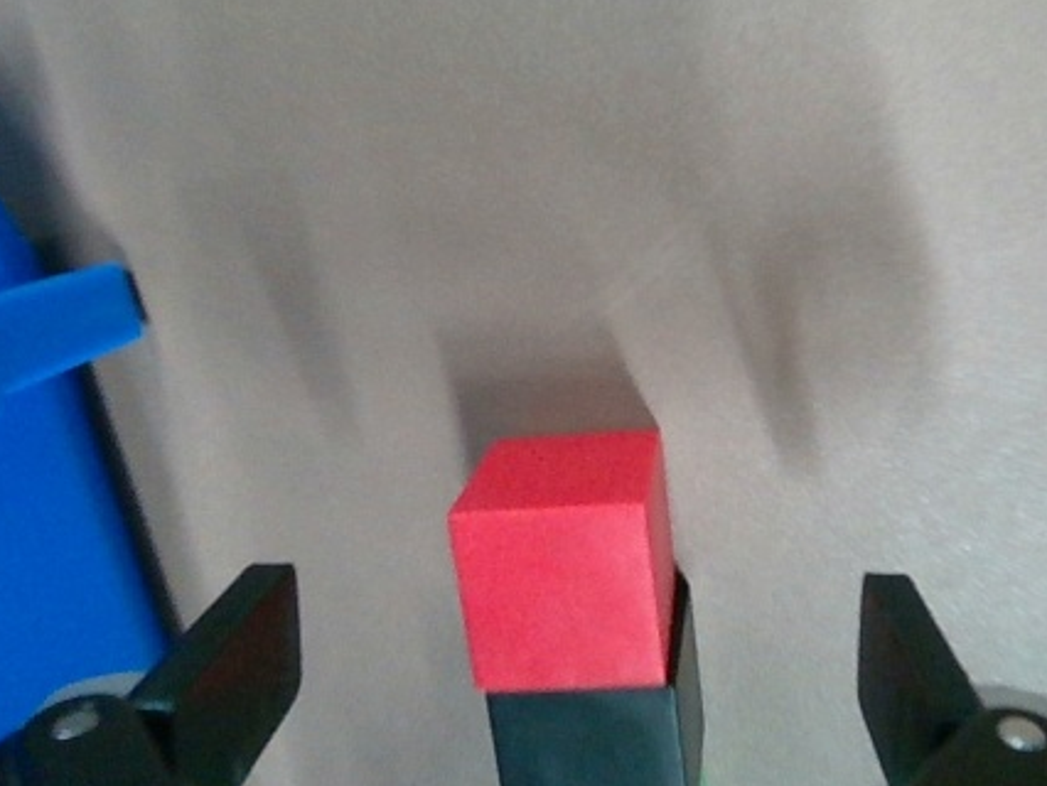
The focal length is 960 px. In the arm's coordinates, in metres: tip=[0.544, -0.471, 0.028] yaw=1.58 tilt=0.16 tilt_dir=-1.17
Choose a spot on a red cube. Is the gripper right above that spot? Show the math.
Red cube: pixel (561, 556)
Spot straight below the gripper: (581, 630)
Error right in the image: about -0.002 m
Error up in the image: about 0.017 m
Image right, in the arm's axes = (cos(yaw), sin(yaw)) = (cos(1.58), sin(1.58)) = (-0.009, 1.000)
Image up, in the arm's axes = (-sin(yaw), cos(yaw)) = (-1.000, -0.009)
Move = error right * image right + error up * image up = -0.002 * (-0.009, 1.000) + 0.017 * (-1.000, -0.009) = (-0.017, -0.002) m
Target = tip + move = (0.544, -0.471) + (-0.017, -0.002) = (0.527, -0.473) m
Distance to move = sqrt((-0.017)^2 + (-0.002)^2) = 0.017 m
Lined up (within 0.02 m)? 0.017 < 0.02, so yes
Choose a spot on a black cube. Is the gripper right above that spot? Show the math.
Black cube: pixel (586, 762)
Spot straight below the gripper: (581, 630)
Error right in the image: about 0.001 m
Error up in the image: about -0.020 m
Image right, in the arm's axes = (cos(yaw), sin(yaw)) = (cos(1.58), sin(1.58)) = (-0.009, 1.000)
Image up, in the arm's axes = (-sin(yaw), cos(yaw)) = (-1.000, -0.009)
Move = error right * image right + error up * image up = 0.001 * (-0.009, 1.000) + (-0.020) * (-1.000, -0.009) = (0.020, 0.001) m
Target = tip + move = (0.544, -0.471) + (0.020, 0.001) = (0.564, -0.470) m
Distance to move = sqrt(0.020^2 + 0.001^2) = 0.02002 m
Lined up (within 0.02 m)? 0.02002 >= 0.02, so no
